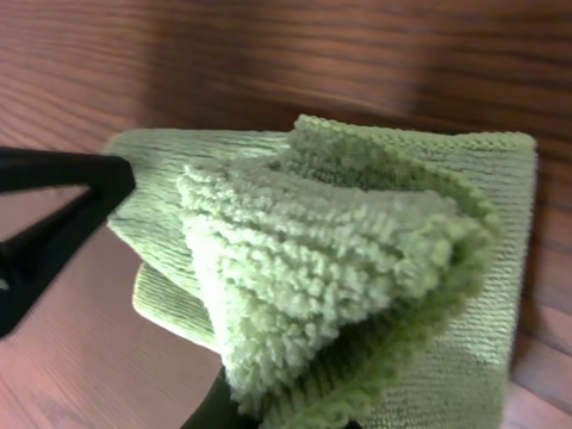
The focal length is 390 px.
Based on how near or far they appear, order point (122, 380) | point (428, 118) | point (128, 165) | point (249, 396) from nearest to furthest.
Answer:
point (249, 396) < point (428, 118) < point (128, 165) < point (122, 380)

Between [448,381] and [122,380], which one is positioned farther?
[122,380]

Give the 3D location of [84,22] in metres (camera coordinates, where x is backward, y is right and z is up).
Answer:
(-0.226, -0.122, 0.116)

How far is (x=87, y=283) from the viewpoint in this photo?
0.893ft

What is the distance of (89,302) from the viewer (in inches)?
10.80

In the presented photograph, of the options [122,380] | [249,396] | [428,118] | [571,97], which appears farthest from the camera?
[122,380]

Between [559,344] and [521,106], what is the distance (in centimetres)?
7.3

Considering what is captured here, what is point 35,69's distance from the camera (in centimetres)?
26.5

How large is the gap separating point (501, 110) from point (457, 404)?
0.091 m

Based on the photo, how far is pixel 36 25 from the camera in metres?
0.256

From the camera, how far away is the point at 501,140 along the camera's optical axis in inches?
4.51

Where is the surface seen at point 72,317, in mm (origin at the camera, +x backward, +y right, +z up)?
(-294, -167, -81)

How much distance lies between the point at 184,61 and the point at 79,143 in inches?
4.36

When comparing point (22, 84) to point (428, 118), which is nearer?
point (428, 118)

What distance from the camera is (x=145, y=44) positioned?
0.653ft

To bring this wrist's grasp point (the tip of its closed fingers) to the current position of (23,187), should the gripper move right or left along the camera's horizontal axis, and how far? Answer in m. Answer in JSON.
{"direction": "left", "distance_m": 0.084}

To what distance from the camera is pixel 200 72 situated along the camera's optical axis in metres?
0.181

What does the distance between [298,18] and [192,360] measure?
18.4 centimetres

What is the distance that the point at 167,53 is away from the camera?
192 mm

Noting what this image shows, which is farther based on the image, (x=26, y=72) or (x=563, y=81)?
(x=26, y=72)

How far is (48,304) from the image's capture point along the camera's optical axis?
0.315m

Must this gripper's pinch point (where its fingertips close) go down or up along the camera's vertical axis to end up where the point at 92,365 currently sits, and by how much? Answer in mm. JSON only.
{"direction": "down", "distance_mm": 81}

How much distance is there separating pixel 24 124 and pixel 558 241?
0.338 m

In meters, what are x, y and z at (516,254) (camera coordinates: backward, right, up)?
(-0.118, 0.069, -0.012)

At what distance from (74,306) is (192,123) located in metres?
0.191

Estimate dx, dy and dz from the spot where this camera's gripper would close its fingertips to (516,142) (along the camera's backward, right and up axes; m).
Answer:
(-0.019, 0.071, 0.055)

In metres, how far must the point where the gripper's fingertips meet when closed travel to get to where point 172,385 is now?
0.169
